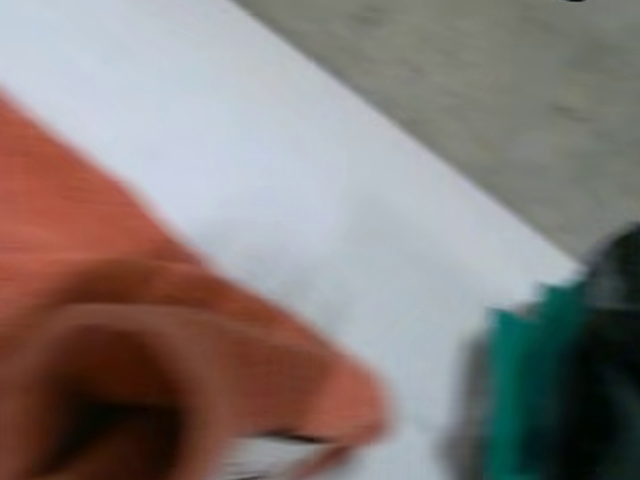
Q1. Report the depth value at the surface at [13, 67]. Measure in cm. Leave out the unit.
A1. 38.7

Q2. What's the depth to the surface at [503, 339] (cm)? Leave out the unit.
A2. 38.6

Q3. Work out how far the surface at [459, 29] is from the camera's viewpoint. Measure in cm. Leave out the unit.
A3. 66.1

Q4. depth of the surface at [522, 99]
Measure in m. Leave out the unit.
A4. 0.670

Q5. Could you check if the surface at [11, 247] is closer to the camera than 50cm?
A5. Yes

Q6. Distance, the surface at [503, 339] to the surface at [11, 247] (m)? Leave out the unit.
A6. 0.254

